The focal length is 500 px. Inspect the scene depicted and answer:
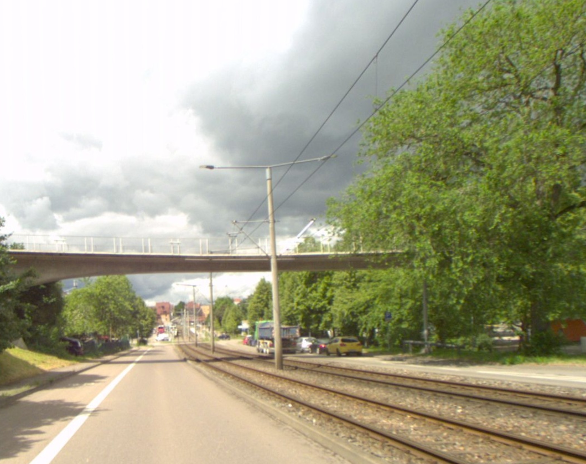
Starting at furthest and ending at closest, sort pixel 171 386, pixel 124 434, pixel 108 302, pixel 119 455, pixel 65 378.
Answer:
pixel 108 302, pixel 65 378, pixel 171 386, pixel 124 434, pixel 119 455

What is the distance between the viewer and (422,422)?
977cm

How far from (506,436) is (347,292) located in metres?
38.5

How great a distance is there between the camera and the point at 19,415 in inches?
400

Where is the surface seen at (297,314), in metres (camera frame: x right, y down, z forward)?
(0.22, 9.15, 58.69)

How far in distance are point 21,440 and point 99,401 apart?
5533mm

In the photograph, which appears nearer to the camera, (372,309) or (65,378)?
(65,378)

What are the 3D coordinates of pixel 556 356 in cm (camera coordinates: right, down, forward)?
(1204, 621, 2781)

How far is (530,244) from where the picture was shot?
31.7 meters

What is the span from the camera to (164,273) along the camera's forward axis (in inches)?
1439

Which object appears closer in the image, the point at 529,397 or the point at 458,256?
the point at 529,397

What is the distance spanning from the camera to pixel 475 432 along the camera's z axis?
9.19m

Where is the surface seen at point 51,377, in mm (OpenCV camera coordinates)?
(-10460, 6074, 19716)

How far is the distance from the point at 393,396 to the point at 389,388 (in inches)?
63.6

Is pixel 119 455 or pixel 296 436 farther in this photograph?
pixel 296 436

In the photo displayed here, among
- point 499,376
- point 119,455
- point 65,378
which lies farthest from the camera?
point 499,376

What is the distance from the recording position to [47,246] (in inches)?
1392

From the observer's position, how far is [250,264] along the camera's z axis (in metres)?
36.2

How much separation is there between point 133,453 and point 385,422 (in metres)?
5.54

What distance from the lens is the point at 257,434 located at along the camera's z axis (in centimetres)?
856

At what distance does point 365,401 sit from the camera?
43.9 feet

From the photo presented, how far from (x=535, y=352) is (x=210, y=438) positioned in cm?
2526

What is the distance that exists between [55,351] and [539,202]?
30.5 metres
